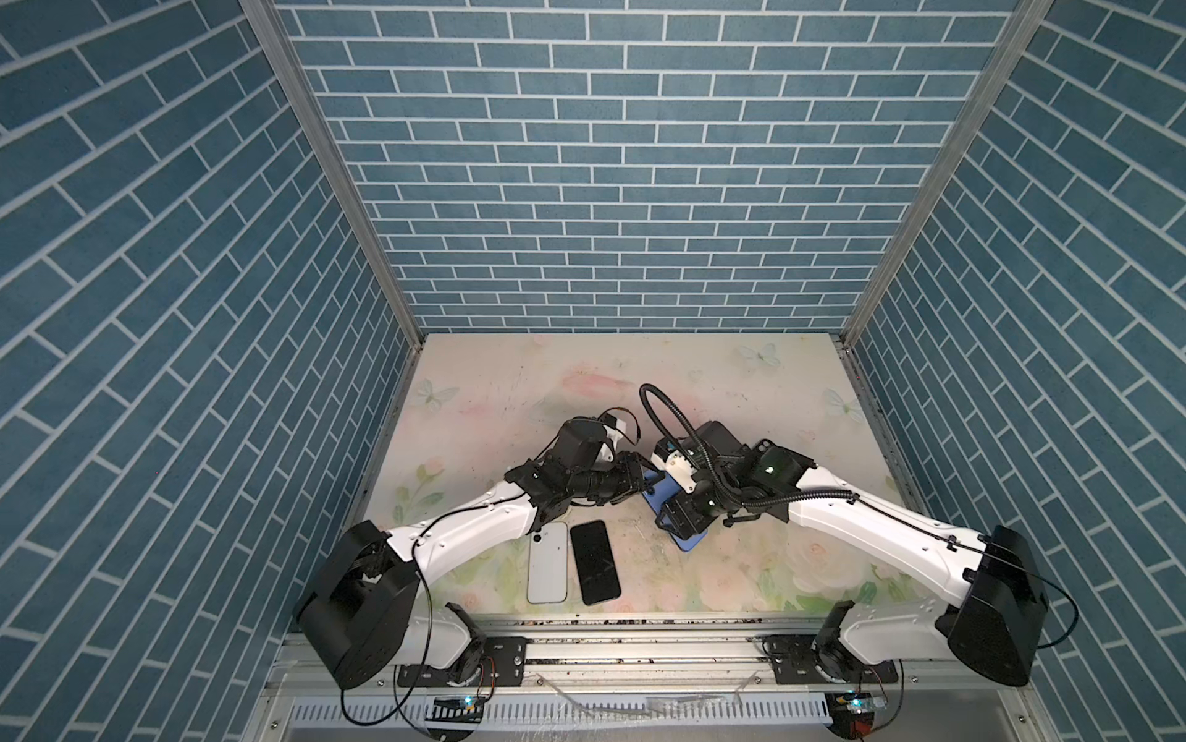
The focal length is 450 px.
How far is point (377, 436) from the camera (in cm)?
109.2
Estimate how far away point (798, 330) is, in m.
1.27
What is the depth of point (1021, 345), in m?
0.74
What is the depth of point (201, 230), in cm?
62.0
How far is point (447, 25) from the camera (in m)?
0.74
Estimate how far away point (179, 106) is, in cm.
58.3
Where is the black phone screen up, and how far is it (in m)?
(591, 543), 0.893 m
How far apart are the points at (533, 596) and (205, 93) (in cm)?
90.8
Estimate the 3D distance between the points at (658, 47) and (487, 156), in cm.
37.2
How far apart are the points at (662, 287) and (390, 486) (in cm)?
77.1
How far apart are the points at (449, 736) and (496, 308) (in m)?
0.89
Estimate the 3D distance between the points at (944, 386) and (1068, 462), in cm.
27.4
